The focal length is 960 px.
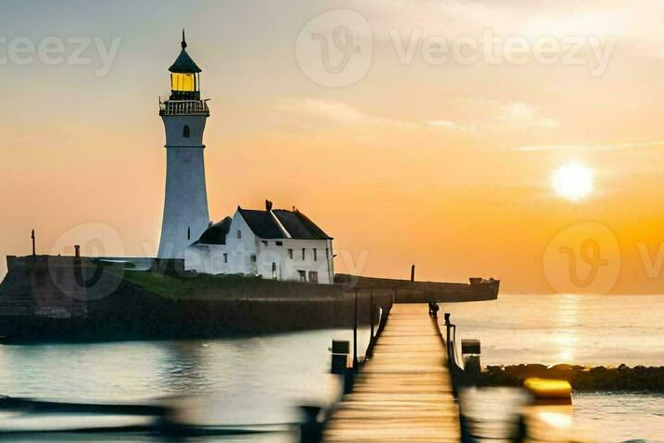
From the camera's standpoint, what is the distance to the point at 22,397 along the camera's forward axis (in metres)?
29.6

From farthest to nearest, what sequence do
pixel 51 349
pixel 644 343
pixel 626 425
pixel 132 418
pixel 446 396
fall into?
pixel 644 343, pixel 51 349, pixel 132 418, pixel 626 425, pixel 446 396

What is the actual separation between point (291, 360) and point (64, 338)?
2074 centimetres

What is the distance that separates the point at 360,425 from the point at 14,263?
49.6 meters

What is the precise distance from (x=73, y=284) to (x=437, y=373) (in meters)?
44.9

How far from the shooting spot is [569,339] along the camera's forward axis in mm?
62766

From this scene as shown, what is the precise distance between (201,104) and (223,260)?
33.2ft

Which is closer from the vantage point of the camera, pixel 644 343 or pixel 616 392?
pixel 616 392

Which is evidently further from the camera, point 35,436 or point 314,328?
point 314,328

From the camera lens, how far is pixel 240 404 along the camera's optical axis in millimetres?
28562

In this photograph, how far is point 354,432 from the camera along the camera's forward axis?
11162mm

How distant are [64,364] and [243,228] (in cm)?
2188

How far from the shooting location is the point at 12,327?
57706mm

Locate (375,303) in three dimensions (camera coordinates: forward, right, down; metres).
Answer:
(55.63, 2.57, 4.80)

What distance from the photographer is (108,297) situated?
57285 millimetres

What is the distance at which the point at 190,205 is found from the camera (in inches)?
2416

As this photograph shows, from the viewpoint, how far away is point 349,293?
69.4 m

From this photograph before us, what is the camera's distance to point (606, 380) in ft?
97.5

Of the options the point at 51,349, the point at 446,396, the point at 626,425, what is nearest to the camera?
the point at 446,396

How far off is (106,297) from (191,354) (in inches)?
464

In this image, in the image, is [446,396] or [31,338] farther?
[31,338]

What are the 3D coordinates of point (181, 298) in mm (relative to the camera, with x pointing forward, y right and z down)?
(56852, -8821, 4595)

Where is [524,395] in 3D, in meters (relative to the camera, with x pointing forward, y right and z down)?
(26.54, 5.45, 4.93)
